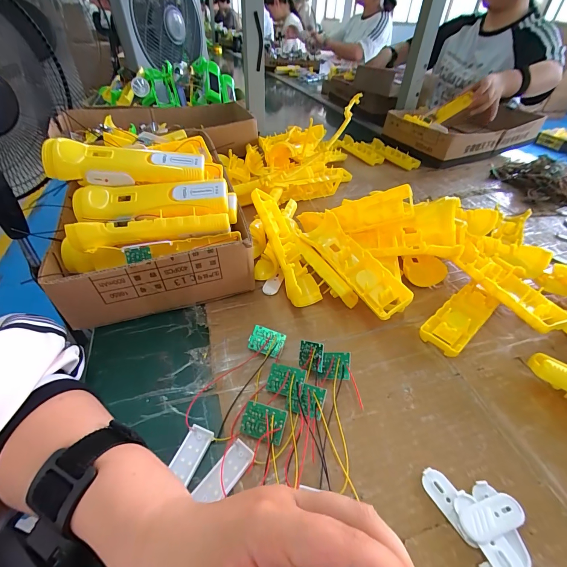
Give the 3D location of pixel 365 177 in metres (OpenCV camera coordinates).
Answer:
(0.197, -0.255, 0.724)

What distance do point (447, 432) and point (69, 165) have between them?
0.446m

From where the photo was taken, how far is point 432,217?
1.189 ft

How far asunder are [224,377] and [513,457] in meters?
0.252

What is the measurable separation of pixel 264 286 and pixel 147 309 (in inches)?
5.45

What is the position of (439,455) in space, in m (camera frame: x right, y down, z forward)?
(0.126, 0.139, 0.243)

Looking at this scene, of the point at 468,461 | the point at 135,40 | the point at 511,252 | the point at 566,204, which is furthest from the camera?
the point at 135,40

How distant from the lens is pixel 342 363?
28.6cm

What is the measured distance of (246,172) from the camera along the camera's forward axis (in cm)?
55.8

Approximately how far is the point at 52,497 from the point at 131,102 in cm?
83.2

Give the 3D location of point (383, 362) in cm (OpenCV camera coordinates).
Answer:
(10.2, 8.1, 30.6)

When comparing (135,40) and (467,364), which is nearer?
(467,364)

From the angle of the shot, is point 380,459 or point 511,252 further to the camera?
point 511,252

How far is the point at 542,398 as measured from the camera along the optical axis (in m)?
0.281

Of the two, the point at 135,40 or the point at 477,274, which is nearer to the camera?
the point at 477,274

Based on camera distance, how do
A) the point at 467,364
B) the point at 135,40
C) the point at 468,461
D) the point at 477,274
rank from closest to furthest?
the point at 468,461 → the point at 467,364 → the point at 477,274 → the point at 135,40

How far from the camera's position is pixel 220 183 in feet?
1.079

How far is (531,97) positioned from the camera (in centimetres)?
86.5

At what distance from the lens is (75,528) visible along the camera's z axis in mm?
166

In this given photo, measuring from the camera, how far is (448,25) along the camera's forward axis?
121.0 cm

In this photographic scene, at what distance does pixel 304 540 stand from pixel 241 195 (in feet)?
1.553

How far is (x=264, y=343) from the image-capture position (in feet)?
1.017

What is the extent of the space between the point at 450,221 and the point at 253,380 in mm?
288
